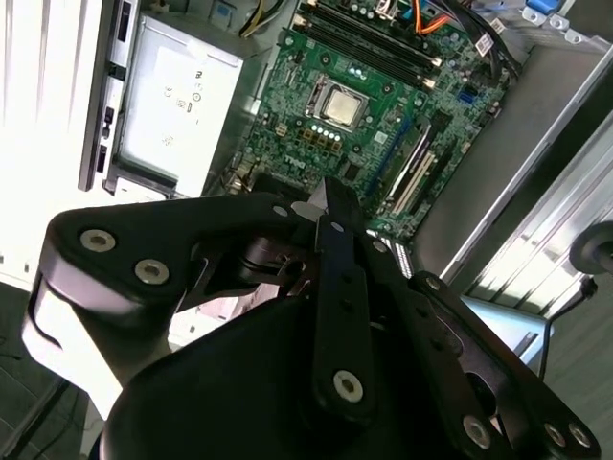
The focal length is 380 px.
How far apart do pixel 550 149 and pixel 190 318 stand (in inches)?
21.74

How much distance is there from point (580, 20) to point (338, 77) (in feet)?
0.729

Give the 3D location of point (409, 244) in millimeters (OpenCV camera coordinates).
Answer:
(139, 23, 507)

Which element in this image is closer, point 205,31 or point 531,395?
point 531,395

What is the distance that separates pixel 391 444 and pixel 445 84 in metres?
0.423

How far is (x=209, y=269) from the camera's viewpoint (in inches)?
4.00

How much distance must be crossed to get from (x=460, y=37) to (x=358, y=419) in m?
0.432

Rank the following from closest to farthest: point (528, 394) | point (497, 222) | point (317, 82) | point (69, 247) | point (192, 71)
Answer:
point (69, 247)
point (528, 394)
point (192, 71)
point (497, 222)
point (317, 82)

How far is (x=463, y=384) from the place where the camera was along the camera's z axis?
0.077m

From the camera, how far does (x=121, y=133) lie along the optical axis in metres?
0.318

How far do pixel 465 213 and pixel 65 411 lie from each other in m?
2.433

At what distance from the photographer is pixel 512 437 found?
0.087m

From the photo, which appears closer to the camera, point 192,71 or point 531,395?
point 531,395

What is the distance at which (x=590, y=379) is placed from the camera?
1.802m

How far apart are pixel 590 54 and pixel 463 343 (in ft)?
0.949

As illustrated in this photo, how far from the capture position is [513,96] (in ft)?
1.287

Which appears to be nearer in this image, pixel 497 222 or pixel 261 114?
pixel 497 222

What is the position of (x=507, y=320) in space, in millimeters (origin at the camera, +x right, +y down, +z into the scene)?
(295, 136, 550)

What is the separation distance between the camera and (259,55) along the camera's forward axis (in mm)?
349

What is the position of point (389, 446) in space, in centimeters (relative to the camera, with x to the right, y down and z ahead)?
(1.5, 3.8, 6.6)

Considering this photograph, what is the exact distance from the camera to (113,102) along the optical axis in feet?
0.977

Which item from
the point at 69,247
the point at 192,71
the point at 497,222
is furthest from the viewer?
the point at 497,222

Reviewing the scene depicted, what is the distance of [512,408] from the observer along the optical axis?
0.299ft
